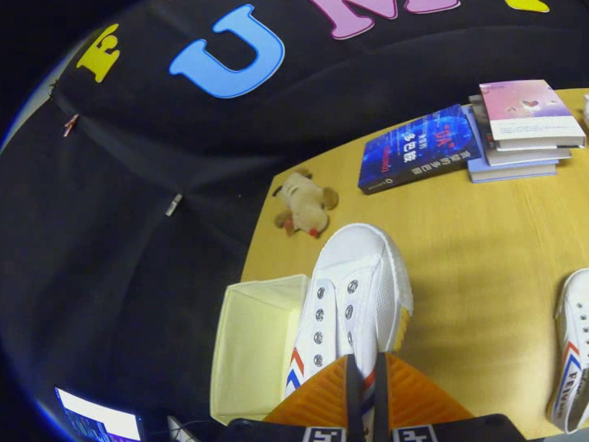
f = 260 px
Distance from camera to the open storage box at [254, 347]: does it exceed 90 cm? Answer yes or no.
no
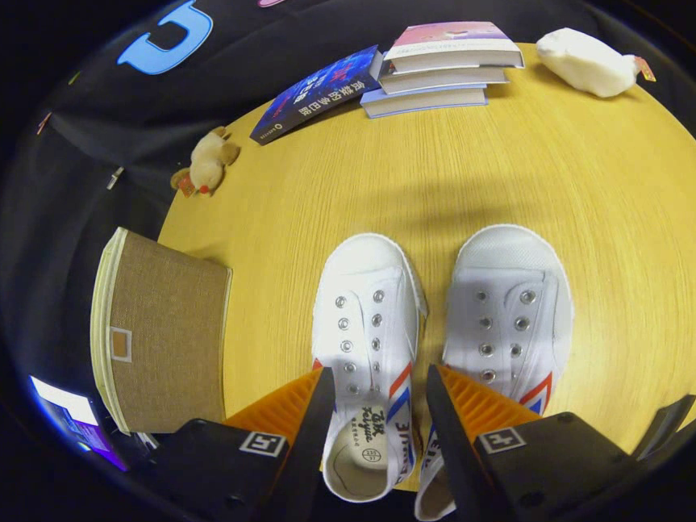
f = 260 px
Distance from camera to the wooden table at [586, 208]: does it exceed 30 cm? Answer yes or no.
no
